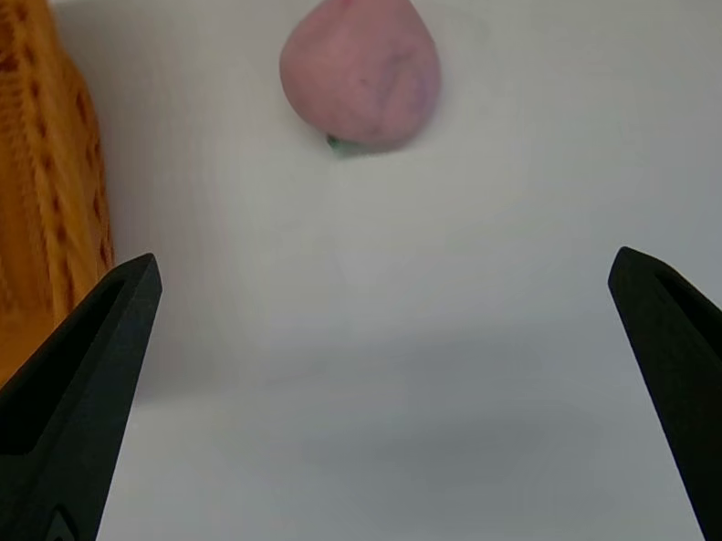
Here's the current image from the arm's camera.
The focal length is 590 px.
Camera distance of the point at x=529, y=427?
~278 millimeters

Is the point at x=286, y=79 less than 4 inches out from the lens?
no

